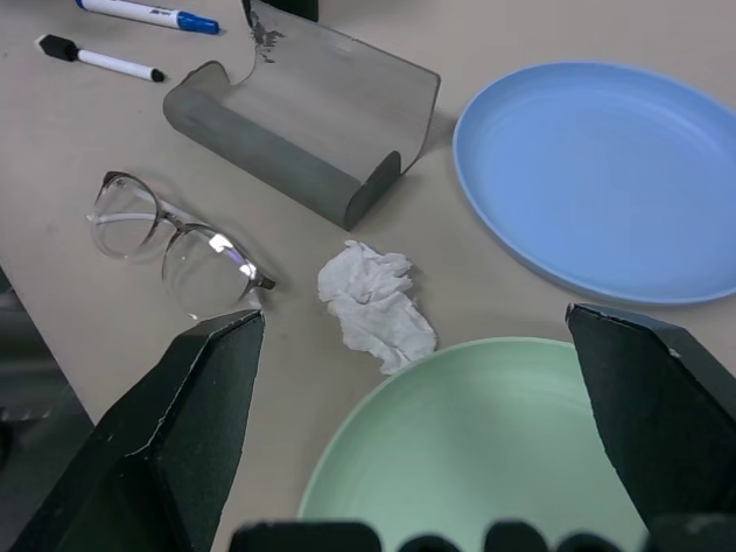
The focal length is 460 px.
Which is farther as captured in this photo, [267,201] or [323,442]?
[267,201]

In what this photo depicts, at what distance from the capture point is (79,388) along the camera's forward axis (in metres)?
0.218

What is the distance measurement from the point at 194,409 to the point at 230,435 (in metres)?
0.017

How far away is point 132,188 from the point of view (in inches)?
11.05

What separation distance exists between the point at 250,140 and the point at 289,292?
0.318 ft

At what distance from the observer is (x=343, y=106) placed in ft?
1.021

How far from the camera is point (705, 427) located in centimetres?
6.3

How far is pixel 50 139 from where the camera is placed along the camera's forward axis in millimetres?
305

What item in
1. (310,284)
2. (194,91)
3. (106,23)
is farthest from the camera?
(106,23)

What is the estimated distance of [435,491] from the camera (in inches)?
7.69

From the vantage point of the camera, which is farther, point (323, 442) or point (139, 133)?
point (139, 133)

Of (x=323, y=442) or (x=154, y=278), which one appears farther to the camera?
(x=154, y=278)

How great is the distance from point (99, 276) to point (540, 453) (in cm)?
24.2

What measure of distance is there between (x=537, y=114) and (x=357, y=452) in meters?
0.246

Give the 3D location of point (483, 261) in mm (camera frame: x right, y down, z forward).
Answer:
(63, -7, 253)

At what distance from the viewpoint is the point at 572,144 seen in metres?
0.301

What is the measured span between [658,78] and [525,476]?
27.7 centimetres

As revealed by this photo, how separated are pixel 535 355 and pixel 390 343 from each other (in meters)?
0.068

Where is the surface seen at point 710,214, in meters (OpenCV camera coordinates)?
(0.207, -0.037, 0.275)

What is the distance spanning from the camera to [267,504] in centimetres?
19.1

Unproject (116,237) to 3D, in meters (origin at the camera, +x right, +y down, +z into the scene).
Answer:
(-0.145, -0.022, 0.262)

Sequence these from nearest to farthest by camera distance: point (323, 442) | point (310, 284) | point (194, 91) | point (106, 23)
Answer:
point (323, 442)
point (310, 284)
point (194, 91)
point (106, 23)

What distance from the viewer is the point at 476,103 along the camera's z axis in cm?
29.3
